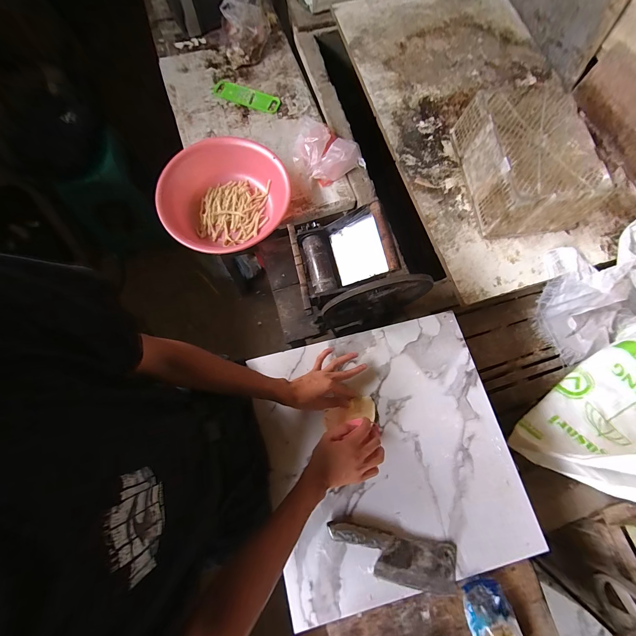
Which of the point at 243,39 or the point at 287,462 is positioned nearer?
the point at 287,462

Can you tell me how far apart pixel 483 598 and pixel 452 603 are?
55 mm

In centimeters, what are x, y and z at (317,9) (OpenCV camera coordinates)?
(-0.4, -131.6, 124.1)

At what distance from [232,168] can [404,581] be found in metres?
1.19

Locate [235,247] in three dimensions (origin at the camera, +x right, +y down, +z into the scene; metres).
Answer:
(-0.245, -0.210, 0.865)

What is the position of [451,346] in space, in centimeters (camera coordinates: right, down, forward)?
(30.4, 6.5, 66.2)

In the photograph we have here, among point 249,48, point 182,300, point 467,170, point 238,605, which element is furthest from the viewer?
point 182,300

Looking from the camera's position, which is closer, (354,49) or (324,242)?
(324,242)

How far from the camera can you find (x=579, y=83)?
3.648 ft

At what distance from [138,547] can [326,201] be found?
1019 mm

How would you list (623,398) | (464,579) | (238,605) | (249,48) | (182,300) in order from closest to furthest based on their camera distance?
(238,605) → (464,579) → (623,398) → (249,48) → (182,300)

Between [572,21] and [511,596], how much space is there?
180.6 centimetres

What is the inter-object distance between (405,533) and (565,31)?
1782mm

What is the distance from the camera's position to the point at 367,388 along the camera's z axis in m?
0.63

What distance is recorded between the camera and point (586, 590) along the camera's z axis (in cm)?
83.0

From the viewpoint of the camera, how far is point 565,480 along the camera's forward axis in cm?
80.0

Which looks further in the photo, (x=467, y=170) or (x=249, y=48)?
(x=249, y=48)

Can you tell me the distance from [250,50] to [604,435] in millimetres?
1809

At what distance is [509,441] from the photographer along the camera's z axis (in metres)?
0.88

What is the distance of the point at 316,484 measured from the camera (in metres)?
0.50

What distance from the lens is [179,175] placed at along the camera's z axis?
0.98 meters

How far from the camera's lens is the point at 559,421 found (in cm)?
85.3

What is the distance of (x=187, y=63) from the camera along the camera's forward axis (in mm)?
1209
